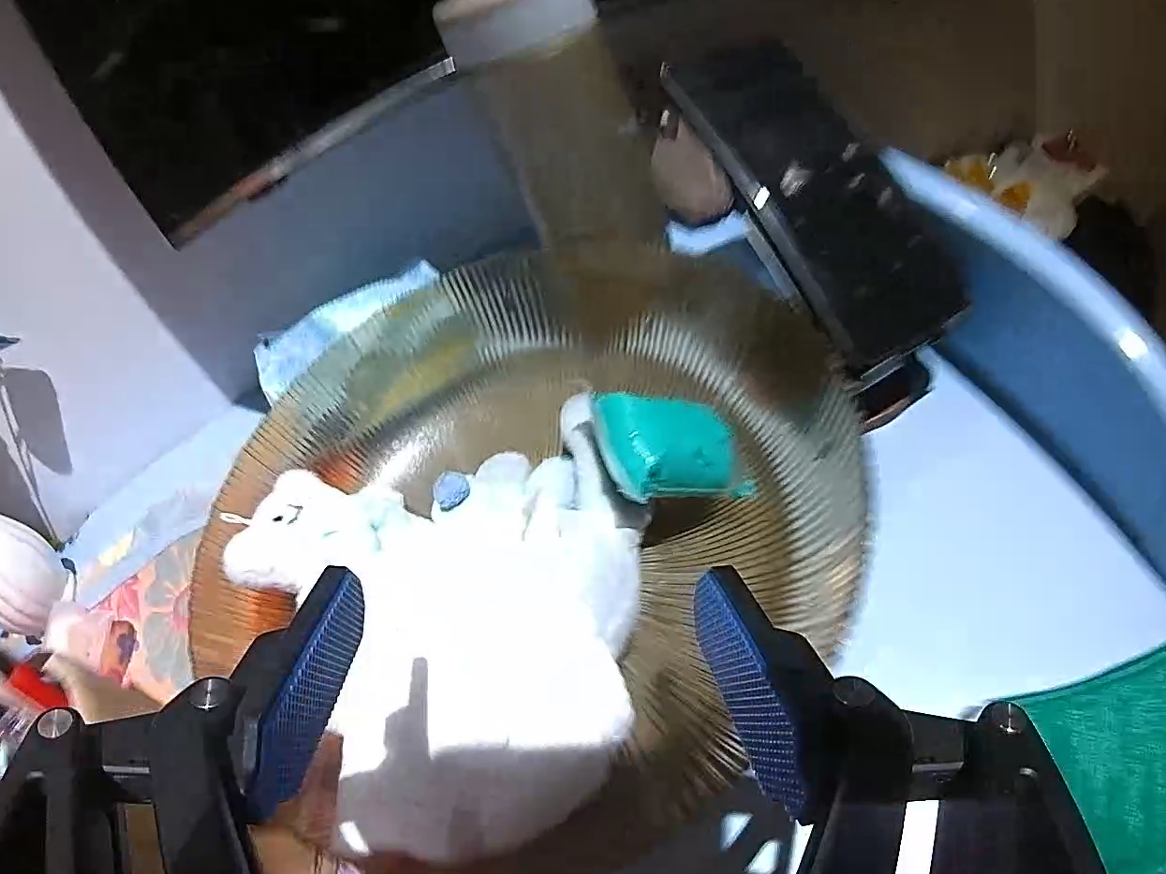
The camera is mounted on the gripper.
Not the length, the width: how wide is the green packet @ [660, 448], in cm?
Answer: around 3.6 centimeters
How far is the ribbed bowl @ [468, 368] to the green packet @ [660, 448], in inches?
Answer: around 6.6 inches
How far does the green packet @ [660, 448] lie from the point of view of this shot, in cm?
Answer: around 19.6 centimeters
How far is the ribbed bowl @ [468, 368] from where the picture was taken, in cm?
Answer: around 33.8 centimeters
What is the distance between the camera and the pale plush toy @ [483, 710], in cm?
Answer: around 15.4 centimeters
